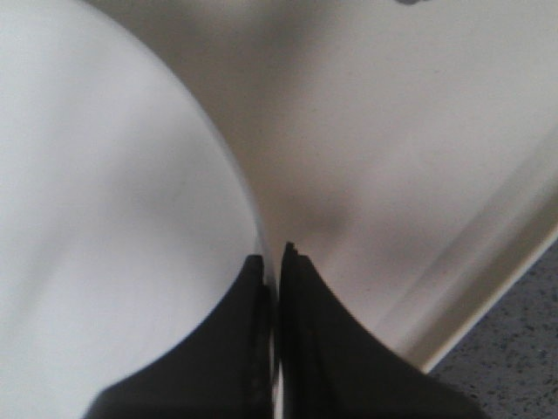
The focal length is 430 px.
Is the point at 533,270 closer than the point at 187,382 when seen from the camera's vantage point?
No

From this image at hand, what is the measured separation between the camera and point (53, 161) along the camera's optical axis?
6.25 inches

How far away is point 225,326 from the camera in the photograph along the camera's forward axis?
82 millimetres

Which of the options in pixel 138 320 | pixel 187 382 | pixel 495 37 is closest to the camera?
pixel 187 382

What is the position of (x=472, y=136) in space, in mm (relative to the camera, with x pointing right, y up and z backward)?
(65, 18, -144)

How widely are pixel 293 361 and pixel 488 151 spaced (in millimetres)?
99

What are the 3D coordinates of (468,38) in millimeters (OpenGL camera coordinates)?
(61, 49, -140)

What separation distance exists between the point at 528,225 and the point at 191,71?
5.01 inches

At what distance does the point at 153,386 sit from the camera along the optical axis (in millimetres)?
60

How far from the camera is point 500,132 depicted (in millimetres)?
144

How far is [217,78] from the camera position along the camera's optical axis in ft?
0.488

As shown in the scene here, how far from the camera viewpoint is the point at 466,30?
0.140 m

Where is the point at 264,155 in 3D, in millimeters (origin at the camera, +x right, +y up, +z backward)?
(-5, 12, -152)

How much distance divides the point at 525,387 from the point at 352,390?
13.3cm

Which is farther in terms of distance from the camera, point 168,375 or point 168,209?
point 168,209

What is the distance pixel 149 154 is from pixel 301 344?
9.4 centimetres

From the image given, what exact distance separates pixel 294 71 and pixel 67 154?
0.288ft

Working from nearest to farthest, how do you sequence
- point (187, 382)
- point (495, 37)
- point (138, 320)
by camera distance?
point (187, 382) < point (495, 37) < point (138, 320)

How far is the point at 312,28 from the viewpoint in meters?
0.142

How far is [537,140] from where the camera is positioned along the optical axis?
5.63 inches

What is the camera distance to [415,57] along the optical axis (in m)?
0.141

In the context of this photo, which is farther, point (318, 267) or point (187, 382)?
point (318, 267)

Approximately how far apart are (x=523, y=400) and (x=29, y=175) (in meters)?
0.201
